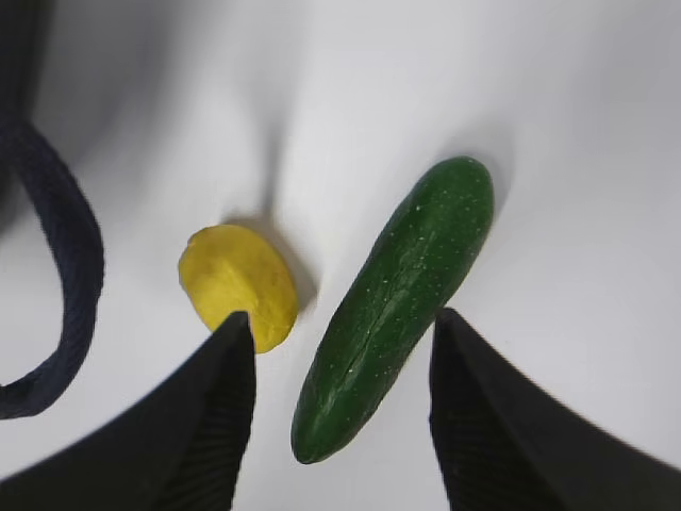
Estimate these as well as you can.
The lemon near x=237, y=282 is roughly 1.9 in across.
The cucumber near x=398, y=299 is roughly 1.6 in across.
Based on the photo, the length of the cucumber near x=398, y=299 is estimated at 6.6 in.
